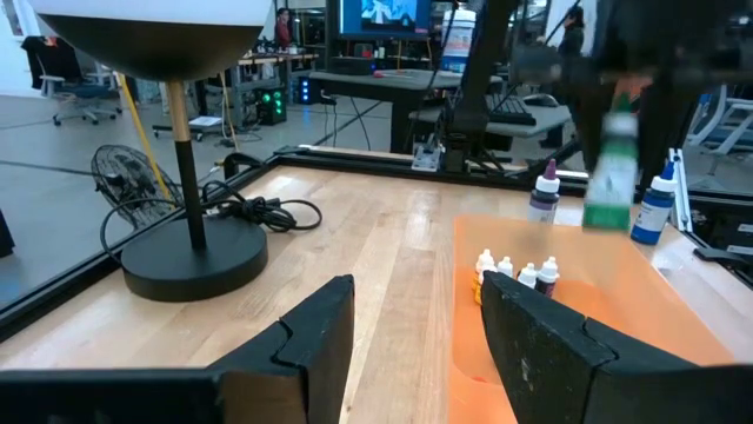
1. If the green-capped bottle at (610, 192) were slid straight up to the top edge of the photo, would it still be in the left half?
No.
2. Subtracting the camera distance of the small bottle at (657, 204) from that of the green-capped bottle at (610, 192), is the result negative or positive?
Negative.
